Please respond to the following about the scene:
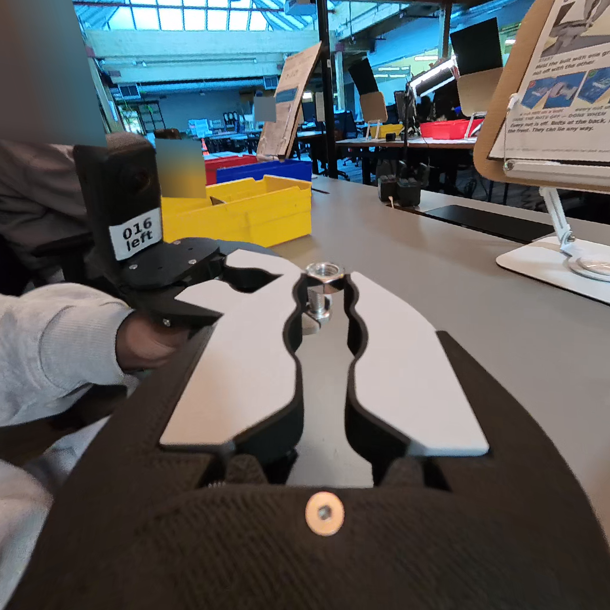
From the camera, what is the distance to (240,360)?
8.6 cm

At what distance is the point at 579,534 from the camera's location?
51mm

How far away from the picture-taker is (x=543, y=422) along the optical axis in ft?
0.748

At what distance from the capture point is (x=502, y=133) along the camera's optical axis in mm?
380

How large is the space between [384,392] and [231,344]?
0.143 ft

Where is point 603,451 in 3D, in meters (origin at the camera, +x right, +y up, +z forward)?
(0.201, -0.098, 0.204)

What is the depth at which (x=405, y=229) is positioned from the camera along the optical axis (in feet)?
2.064

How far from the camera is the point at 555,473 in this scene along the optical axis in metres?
0.059

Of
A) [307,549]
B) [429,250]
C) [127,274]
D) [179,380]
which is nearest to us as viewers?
[307,549]

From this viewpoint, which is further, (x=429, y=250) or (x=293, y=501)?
(x=429, y=250)

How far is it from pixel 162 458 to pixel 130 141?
8.07 inches

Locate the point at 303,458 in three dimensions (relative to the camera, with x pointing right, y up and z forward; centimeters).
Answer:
(-0.1, -11.1, 23.5)

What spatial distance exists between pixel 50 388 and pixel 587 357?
0.473 metres

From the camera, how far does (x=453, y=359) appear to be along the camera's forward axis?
3.31 inches

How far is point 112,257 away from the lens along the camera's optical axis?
237 millimetres

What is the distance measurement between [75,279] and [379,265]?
3.102 ft

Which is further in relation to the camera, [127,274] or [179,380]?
[127,274]

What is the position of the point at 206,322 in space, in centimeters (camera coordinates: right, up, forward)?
(-5.8, -1.0, 19.5)

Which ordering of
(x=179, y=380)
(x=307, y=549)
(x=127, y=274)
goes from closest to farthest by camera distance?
(x=307, y=549) → (x=179, y=380) → (x=127, y=274)

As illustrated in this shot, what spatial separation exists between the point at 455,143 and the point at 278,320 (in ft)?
7.239

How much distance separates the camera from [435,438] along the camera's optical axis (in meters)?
0.066
